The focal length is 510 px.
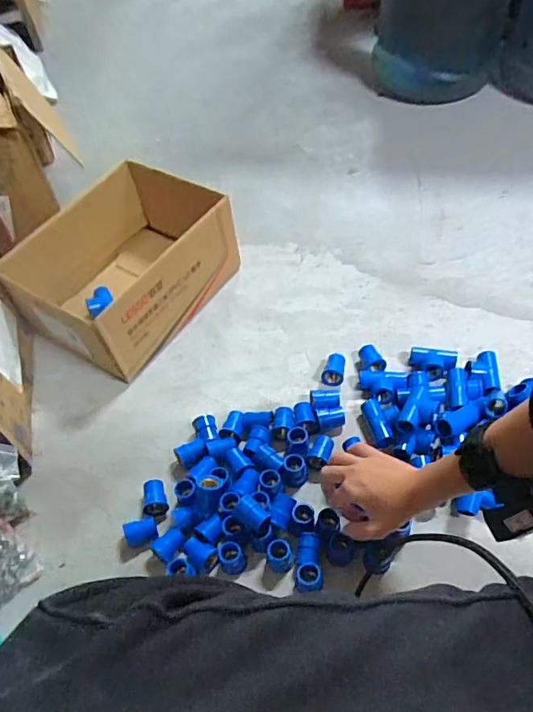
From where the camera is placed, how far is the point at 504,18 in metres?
1.19

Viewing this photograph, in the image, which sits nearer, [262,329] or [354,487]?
[354,487]

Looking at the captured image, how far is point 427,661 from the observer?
0.16 m

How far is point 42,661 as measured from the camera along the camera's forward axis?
5.43 inches

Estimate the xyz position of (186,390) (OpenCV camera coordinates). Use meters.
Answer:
(-0.116, 0.060, 0.758)

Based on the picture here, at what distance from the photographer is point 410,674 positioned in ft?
0.50

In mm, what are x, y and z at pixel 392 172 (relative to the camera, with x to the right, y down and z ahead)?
(245, -331, 1083)

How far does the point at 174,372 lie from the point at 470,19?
0.95m

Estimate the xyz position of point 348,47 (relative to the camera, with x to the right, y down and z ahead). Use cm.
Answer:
(20.6, -72.2, 145.8)

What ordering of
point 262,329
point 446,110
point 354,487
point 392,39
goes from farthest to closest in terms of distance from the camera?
1. point 392,39
2. point 446,110
3. point 262,329
4. point 354,487

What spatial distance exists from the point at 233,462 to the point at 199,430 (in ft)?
0.23

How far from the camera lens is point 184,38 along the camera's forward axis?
1.45 m

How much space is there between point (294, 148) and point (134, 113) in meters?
0.36

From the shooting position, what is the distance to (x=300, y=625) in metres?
0.16

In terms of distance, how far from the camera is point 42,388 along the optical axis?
0.77 m

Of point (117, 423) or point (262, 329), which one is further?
point (262, 329)

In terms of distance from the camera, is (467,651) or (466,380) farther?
(466,380)

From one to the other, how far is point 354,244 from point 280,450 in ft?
1.41

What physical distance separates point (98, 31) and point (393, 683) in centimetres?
171.6

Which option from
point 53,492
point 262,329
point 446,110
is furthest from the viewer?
point 446,110

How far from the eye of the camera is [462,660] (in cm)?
16.4

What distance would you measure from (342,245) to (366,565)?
0.58 meters

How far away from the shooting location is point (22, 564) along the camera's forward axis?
573 millimetres
